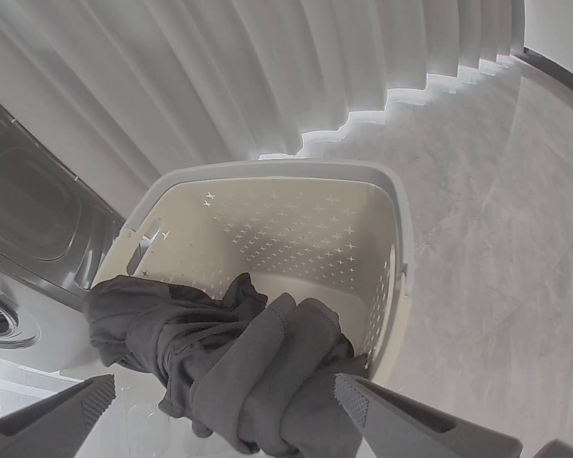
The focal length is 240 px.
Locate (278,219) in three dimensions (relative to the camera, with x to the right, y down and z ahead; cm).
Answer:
(-1.2, -1.6, 39.6)

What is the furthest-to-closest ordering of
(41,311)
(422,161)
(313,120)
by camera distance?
1. (313,120)
2. (422,161)
3. (41,311)

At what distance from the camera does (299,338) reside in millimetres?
189

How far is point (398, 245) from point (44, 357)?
0.968 meters

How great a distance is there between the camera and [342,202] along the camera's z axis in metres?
0.313

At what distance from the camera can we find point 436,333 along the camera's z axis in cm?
43.6

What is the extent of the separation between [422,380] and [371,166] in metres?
0.411

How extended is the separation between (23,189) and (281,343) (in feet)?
2.004

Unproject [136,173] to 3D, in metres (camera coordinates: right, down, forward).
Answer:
(-0.491, -0.201, 0.694)

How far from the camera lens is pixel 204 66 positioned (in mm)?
556

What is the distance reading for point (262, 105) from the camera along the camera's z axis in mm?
706

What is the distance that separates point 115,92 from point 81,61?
4.87 inches

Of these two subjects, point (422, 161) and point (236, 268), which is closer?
point (236, 268)

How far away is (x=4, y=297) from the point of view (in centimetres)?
25.3

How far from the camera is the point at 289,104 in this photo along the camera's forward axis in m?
0.724

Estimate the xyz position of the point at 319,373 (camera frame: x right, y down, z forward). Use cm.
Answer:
(2.9, 10.5, 16.2)

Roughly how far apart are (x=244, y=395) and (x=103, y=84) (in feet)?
2.376

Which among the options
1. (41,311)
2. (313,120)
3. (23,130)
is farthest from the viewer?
(313,120)

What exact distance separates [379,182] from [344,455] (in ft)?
0.796

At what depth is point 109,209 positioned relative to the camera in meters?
0.626

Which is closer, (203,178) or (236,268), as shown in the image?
(203,178)

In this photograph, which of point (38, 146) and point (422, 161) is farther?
point (422, 161)

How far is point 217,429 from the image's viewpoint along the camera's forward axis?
0.475ft
